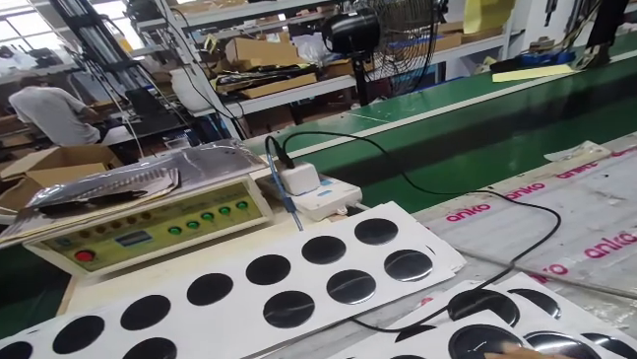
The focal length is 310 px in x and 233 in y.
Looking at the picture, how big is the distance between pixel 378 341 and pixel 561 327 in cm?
15.0

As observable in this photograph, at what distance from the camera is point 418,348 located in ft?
0.658

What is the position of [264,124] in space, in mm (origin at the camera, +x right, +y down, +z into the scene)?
(-359, -457, 2374)

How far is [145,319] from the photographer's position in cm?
28.3

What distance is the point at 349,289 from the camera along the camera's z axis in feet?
1.092

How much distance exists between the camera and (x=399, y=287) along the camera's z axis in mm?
273

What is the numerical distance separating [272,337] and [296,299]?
5.1cm

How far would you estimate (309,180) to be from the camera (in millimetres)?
443

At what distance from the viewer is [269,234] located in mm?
385

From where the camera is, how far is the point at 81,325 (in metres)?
0.294

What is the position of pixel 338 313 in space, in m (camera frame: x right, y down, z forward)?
(0.018, 0.164, 0.257)

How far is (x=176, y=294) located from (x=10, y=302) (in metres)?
0.281

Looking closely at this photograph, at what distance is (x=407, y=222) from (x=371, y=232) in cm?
4.7

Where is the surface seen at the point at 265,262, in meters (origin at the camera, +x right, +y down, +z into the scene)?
(-0.060, 0.121, 0.330)

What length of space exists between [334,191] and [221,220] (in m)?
0.161

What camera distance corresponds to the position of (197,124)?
220.0 centimetres

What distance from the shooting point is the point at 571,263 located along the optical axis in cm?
27.0
